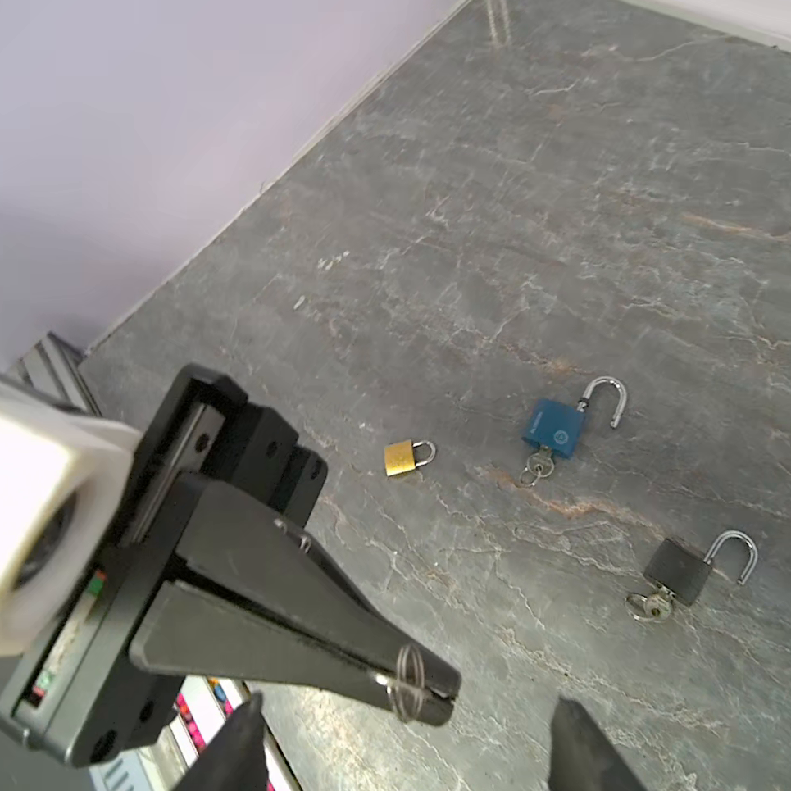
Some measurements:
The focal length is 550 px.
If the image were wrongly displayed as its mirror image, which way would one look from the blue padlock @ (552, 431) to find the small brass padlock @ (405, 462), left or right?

right

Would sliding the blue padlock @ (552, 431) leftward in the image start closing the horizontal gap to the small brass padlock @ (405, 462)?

yes

